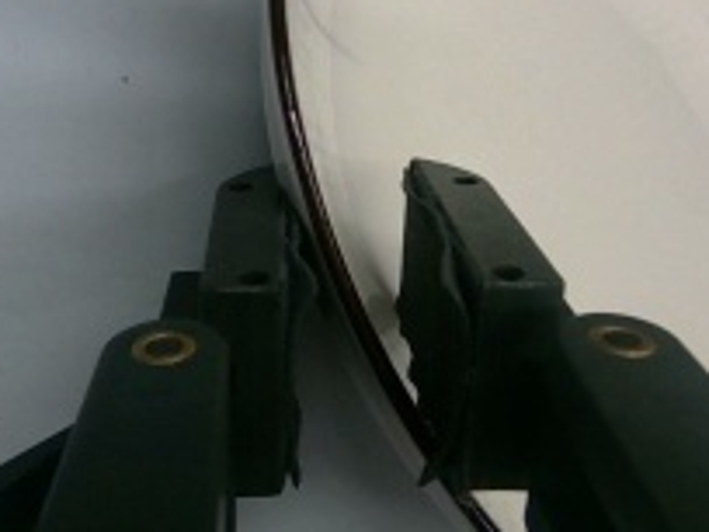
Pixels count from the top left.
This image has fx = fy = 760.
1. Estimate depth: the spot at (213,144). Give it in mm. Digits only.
117
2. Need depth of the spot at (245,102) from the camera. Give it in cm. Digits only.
12.0
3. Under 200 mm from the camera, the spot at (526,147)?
yep
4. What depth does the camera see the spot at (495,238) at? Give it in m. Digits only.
0.082
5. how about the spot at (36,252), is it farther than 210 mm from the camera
nope
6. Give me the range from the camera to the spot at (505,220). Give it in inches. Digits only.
3.4
